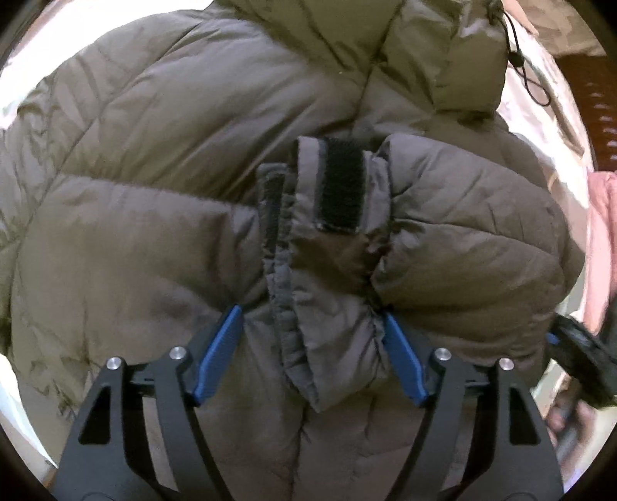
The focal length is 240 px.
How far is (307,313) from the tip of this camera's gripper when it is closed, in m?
0.036

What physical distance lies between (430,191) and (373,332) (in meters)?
0.068

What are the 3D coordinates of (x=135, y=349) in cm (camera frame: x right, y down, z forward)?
(-8.8, 5.2, 8.8)

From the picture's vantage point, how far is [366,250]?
0.096 meters

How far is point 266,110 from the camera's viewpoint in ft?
0.321

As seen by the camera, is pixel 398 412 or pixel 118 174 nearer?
pixel 118 174

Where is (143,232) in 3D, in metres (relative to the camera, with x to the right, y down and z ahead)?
(-0.078, -0.007, 0.092)

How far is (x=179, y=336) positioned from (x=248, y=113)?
11.1cm

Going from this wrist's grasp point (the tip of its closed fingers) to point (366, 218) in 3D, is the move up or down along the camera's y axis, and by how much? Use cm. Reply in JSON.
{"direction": "up", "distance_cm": 4.6}

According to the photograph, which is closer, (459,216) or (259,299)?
(459,216)

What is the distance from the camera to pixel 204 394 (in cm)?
6.1

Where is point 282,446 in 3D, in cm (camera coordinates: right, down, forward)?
(-1.6, 12.4, 10.8)

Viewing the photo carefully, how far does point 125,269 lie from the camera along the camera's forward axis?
0.089 m

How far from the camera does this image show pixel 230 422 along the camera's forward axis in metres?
0.099

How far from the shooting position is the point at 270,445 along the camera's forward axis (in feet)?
0.345

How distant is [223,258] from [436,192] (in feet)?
0.324

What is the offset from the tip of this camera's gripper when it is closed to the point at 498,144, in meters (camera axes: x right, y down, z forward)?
(0.155, -0.119, 0.003)

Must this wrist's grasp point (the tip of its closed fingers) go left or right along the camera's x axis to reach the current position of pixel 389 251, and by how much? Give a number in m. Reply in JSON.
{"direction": "right", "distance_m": 0.034}

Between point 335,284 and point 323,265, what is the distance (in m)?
0.011

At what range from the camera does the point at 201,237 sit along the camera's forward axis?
0.100 meters

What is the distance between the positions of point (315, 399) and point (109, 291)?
11.3cm

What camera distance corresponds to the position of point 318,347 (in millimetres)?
93

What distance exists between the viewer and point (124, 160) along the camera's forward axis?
0.085 metres

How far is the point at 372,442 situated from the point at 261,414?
0.289 ft
